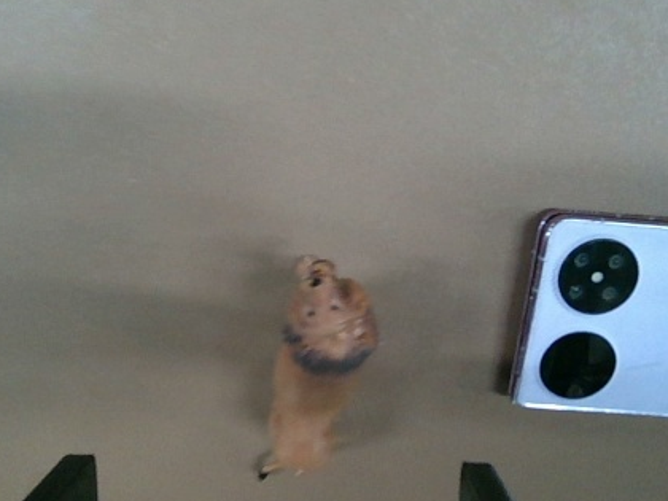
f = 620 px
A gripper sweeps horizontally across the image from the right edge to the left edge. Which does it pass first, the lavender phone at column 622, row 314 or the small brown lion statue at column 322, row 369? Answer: The lavender phone.
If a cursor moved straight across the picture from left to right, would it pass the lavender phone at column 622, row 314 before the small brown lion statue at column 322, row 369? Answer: No.
